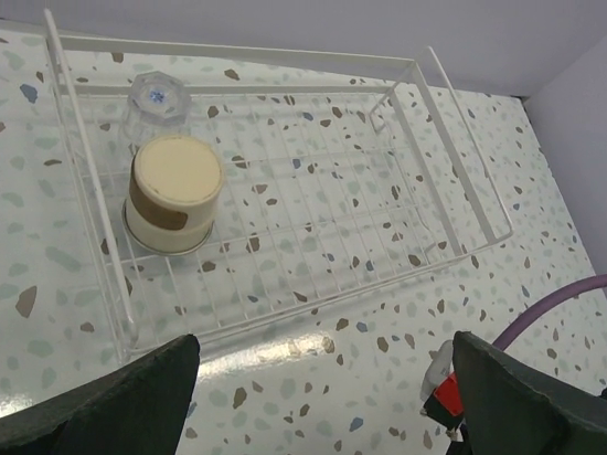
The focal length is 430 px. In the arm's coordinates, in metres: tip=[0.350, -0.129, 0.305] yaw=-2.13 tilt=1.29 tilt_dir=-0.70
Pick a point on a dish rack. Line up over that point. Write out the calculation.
Dish rack: at (341, 207)
Spot straight below the gripper: (193, 412)
Offset right in the picture ≈ 0.147 m
Offset up in the picture ≈ 0.255 m
Picture right, in the arm's axes = (cos(yaw), sin(yaw)) = (cos(-2.13), sin(-2.13)) = (-0.531, -0.848)
Picture up, in the arm's axes = (-sin(yaw), cos(yaw)) = (0.848, -0.531)
Move = offset right × picture right + offset up × picture up = 0.147 × (-0.531, -0.848) + 0.255 × (0.848, -0.531) = (0.138, -0.260) m
Target = tip + move = (0.350, -0.129) + (0.138, -0.260) = (0.488, -0.389) m
Length of the move = √(0.138² + (-0.260)²) = 0.294 m
Lined up before moving (within 0.02 m)? 0.294 ≥ 0.02, so no
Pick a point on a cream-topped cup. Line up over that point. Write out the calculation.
Cream-topped cup: at (178, 177)
Spot straight below the gripper: (193, 412)
Offset right in the picture ≈ -0.052 m
Offset up in the picture ≈ 0.154 m
Picture right, in the arm's axes = (cos(yaw), sin(yaw)) = (cos(-2.13), sin(-2.13)) = (-0.531, -0.848)
Picture up, in the arm's axes = (-sin(yaw), cos(yaw)) = (0.848, -0.531)
Move = offset right × picture right + offset up × picture up = -0.052 × (-0.531, -0.848) + 0.154 × (0.848, -0.531) = (0.158, -0.038) m
Target = tip + move = (0.350, -0.129) + (0.158, -0.038) = (0.508, -0.167) m
Length of the move = √(0.158² + (-0.038)²) = 0.163 m
Lined up before moving (within 0.02 m)? 0.163 ≥ 0.02, so no
